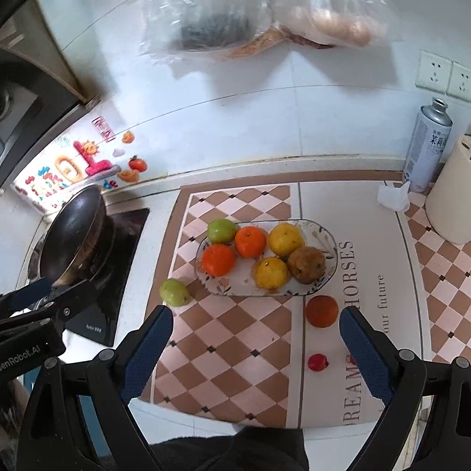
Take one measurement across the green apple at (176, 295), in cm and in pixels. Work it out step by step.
True span ≈ 6.1 cm
Edge pixels: (163, 281), (185, 305)
Apparent span = √((185 - 163)² + (305 - 281)²) = 33 px
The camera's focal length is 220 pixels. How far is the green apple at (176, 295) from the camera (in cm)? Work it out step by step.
Depth = focal length · true span / apparent span = 220 · 6.1 / 33 = 40.7 cm
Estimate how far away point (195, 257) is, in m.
0.478
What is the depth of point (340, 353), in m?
0.325
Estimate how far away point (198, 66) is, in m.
0.310
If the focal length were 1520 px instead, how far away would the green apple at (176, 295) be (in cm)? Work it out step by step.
Depth = focal length · true span / apparent span = 1520 · 6.1 / 33 = 281.0 cm
